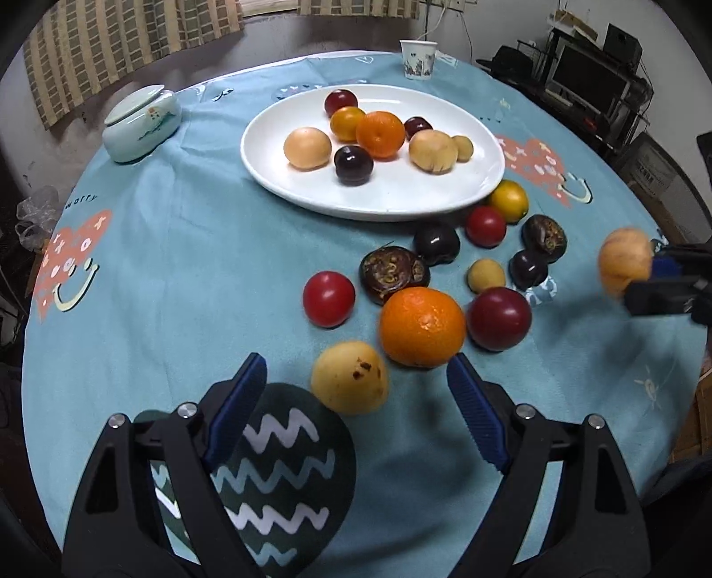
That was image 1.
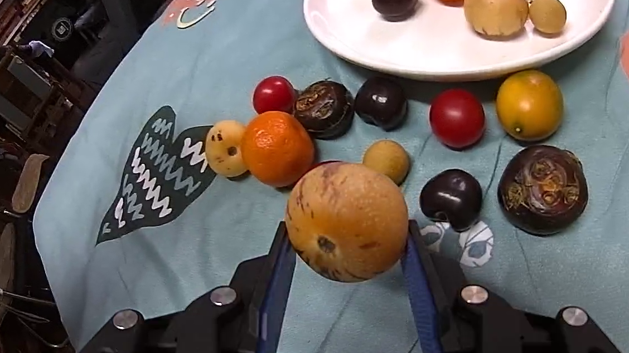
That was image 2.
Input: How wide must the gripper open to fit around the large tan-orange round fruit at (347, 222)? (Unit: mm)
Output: 40 mm
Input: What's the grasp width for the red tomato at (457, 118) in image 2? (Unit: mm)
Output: 30 mm
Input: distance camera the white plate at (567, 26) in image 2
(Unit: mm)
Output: 189 mm
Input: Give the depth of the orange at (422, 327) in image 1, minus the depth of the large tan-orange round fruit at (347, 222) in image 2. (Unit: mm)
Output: 24 mm
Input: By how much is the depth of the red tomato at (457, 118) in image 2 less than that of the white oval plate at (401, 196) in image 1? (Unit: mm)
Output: 38 mm
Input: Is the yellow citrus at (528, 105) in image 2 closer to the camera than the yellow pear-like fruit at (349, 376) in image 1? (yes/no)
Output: No
